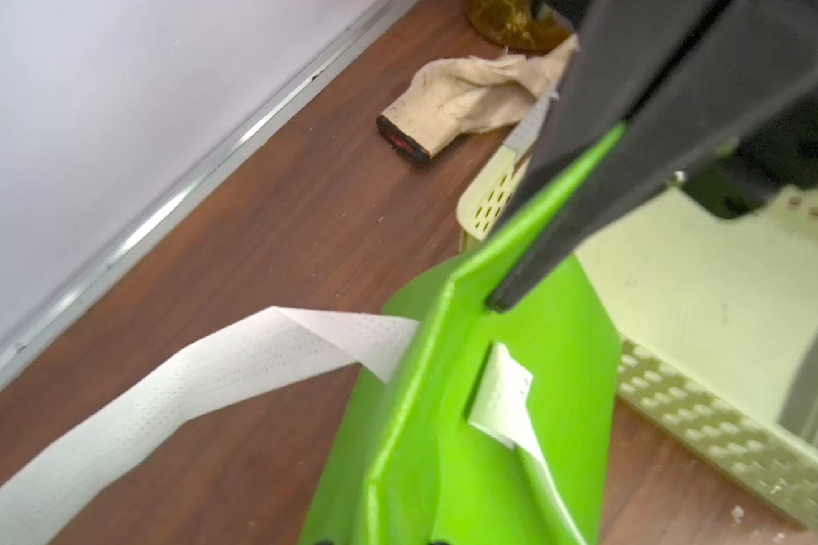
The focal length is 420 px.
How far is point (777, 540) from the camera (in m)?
0.267
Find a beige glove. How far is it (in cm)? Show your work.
Pixel: (466, 94)
Endpoints: (466, 57), (497, 128)
Size in pixels = sqrt((497 - 466)^2 + (128 - 57)^2) = 77 px
Physical size: about 6.6 cm
Depth = focal length * physical size / size in pixels = 420 * 6.6 / 77 = 36.0 cm
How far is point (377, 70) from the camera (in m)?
0.428
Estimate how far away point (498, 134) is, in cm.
38.5
